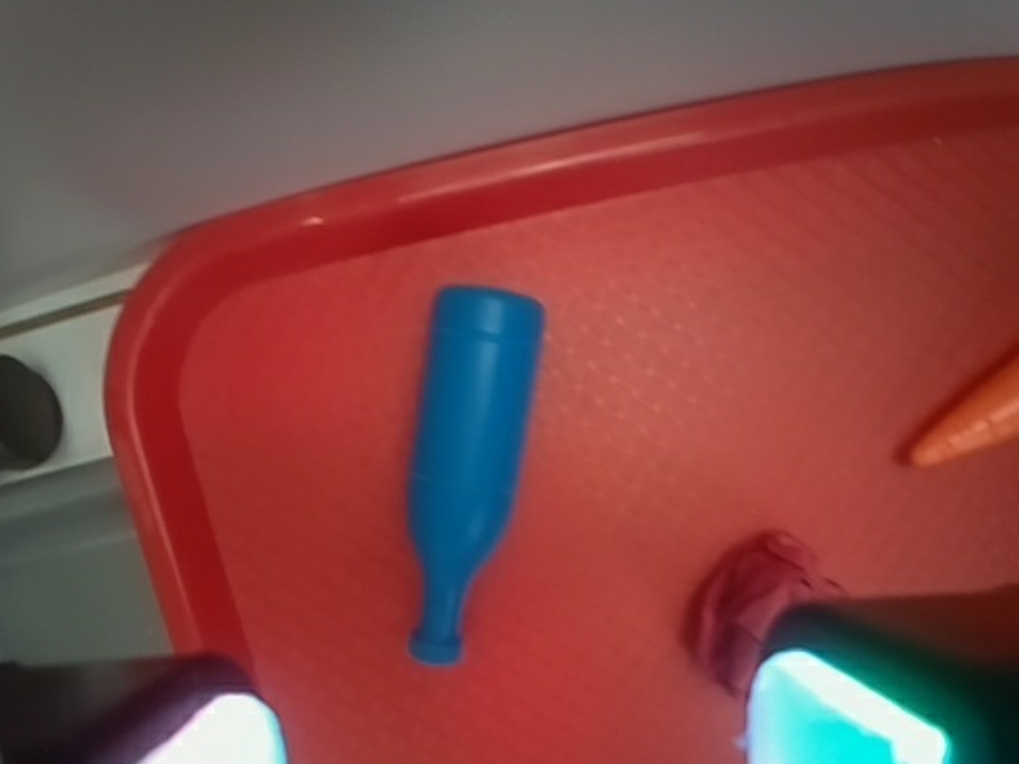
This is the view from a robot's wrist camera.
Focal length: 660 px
Could you tell me how long the blue bottle is in the real world? roughly 4.5in
Ignore everything else; how wide is the blue bottle? roughly 1.2in
Camera distance of the blue bottle? roughly 7.3in
